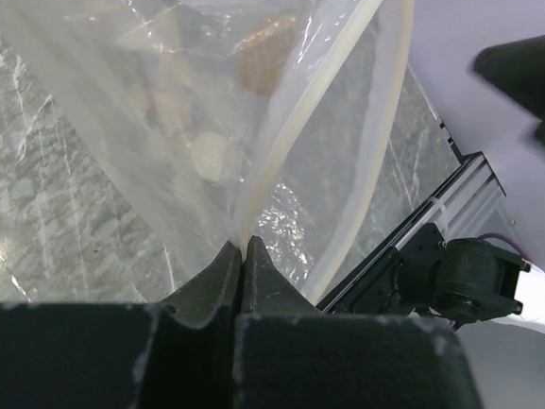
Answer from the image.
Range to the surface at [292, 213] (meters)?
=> Maybe 0.457 m.
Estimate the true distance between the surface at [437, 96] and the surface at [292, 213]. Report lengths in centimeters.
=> Around 36.9 cm, point to point.
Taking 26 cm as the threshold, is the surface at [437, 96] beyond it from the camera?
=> yes
